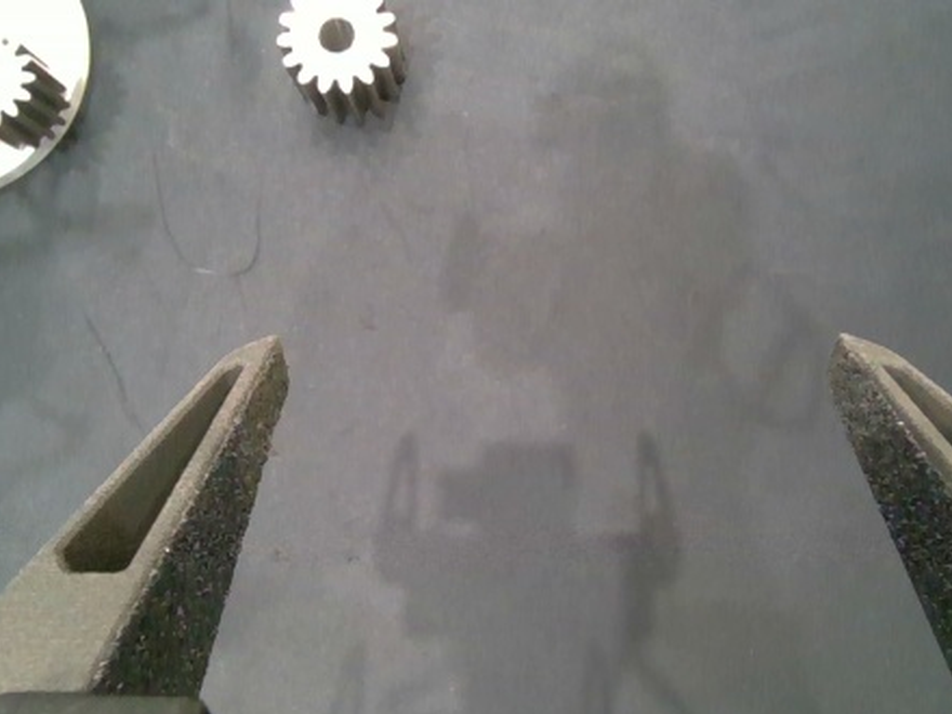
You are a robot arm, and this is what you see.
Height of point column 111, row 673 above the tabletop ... 25 cm
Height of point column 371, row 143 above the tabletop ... 0 cm
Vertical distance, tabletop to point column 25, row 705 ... 25 cm
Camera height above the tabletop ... 32 cm
